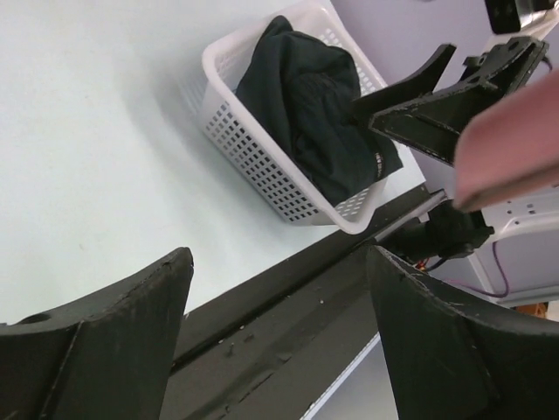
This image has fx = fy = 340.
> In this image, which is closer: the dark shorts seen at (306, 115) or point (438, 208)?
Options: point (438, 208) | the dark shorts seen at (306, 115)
the dark shorts seen at (306, 115)
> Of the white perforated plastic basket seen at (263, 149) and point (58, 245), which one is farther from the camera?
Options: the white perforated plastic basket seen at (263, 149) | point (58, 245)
the white perforated plastic basket seen at (263, 149)
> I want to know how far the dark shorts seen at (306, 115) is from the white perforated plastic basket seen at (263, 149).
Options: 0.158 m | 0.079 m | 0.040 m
0.079 m
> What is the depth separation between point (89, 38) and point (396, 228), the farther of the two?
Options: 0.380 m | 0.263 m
0.263 m
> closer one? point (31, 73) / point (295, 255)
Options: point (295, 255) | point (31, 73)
point (31, 73)
